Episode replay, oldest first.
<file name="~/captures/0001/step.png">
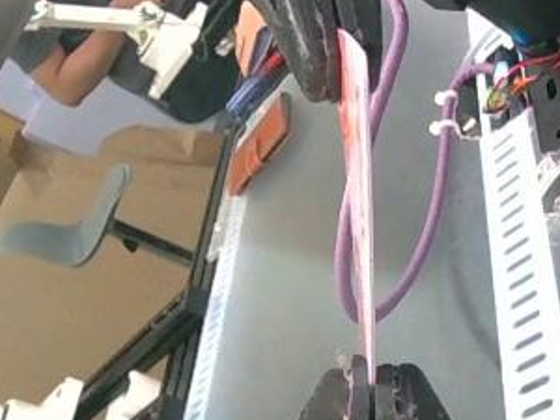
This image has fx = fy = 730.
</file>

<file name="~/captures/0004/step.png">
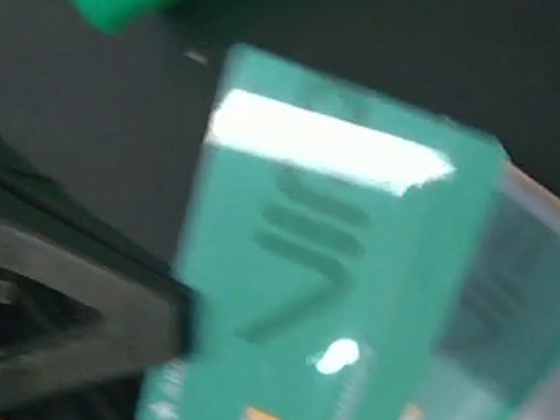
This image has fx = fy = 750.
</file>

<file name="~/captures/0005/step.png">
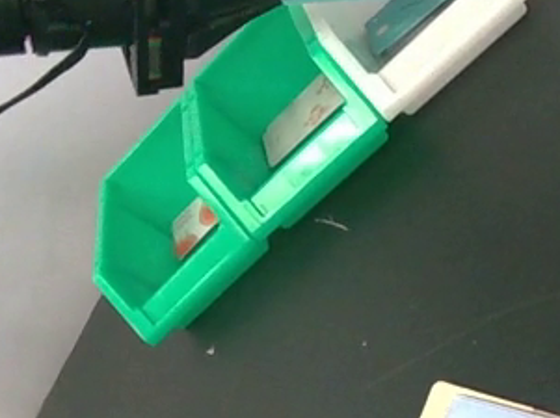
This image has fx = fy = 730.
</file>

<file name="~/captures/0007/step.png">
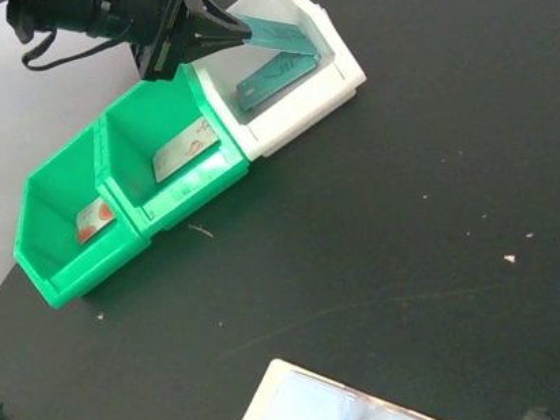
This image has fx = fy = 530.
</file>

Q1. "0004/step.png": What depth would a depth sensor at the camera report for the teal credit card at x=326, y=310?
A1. 5.7 inches

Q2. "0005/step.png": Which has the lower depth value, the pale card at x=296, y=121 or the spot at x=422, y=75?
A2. the spot at x=422, y=75

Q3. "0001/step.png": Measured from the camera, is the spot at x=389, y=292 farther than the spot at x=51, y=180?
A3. no

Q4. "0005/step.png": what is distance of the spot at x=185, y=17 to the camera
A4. 16.2 inches

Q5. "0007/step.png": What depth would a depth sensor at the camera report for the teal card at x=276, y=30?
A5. 21.1 inches

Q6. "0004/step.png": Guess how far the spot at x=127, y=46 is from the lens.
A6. 16.9 inches

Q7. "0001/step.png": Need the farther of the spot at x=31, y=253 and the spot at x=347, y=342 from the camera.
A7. the spot at x=31, y=253

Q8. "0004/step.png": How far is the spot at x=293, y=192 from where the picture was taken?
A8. 5.7 inches

